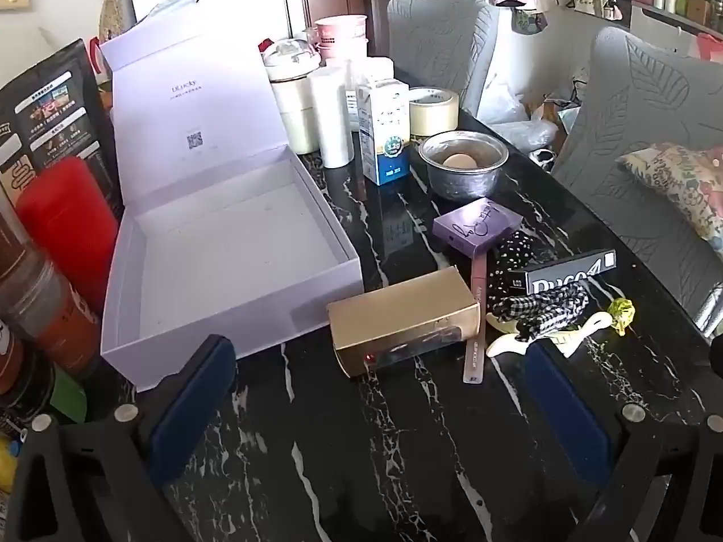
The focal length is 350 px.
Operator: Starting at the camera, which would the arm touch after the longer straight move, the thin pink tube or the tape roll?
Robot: the tape roll
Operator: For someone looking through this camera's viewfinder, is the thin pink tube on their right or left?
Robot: right
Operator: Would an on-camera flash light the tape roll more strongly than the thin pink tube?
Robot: no
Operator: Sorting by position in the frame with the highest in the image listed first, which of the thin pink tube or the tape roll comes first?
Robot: the tape roll
